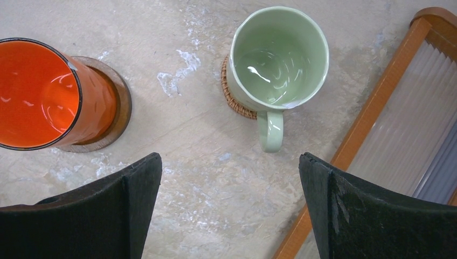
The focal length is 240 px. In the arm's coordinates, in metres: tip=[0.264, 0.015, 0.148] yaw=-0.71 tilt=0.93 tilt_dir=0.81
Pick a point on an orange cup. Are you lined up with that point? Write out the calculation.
Orange cup: pixel (57, 97)
Where the gripper would land if lowered vertically: (223, 149)
Gap right in the picture ~ -0.183 m
Gap up in the picture ~ 0.058 m
Picture right, in the arm's axes = (cos(yaw), sin(yaw)) = (cos(-0.71), sin(-0.71)) = (0.758, -0.652)
Picture up, in the arm's axes = (-sin(yaw), cos(yaw)) = (0.652, 0.758)
Move = gap right * picture right + gap up * picture up = -0.183 * (0.758, -0.652) + 0.058 * (0.652, 0.758) = (-0.101, 0.163) m
Target = tip + move = (0.264, 0.015) + (-0.101, 0.163) = (0.163, 0.178) m
Length of the move = sqrt((-0.101)**2 + 0.163**2) = 0.192 m
Lined up (within 0.02 m)? 0.192 >= 0.02, so no
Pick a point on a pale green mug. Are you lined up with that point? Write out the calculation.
Pale green mug: pixel (278, 58)
Where the gripper would land if lowered vertically: (223, 149)
Gap right in the picture ~ 0.064 m
Gap up in the picture ~ 0.109 m
Picture right, in the arm's axes = (cos(yaw), sin(yaw)) = (cos(-0.71), sin(-0.71)) = (0.758, -0.652)
Picture up, in the arm's axes = (-sin(yaw), cos(yaw)) = (0.652, 0.758)
Move = gap right * picture right + gap up * picture up = 0.064 * (0.758, -0.652) + 0.109 * (0.652, 0.758) = (0.120, 0.041) m
Target = tip + move = (0.264, 0.015) + (0.120, 0.041) = (0.384, 0.056) m
Length of the move = sqrt(0.120**2 + 0.041**2) = 0.127 m
Lined up (within 0.02 m)? 0.127 >= 0.02, so no
